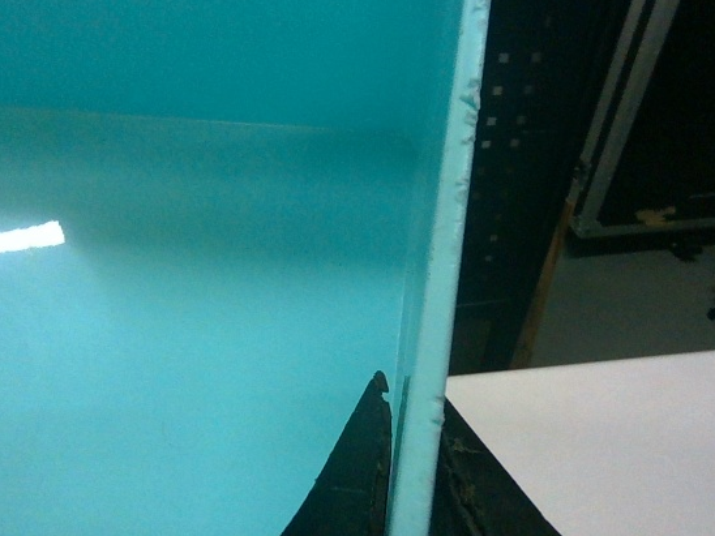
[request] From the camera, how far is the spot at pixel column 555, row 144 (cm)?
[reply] It's 68.4 centimeters away.
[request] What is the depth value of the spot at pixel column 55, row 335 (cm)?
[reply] Its depth is about 16.6 centimeters.
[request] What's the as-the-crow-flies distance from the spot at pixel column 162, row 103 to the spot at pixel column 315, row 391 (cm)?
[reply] My estimate is 11.2 centimeters.
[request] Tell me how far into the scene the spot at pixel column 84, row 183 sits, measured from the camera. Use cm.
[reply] About 18.0 centimeters.
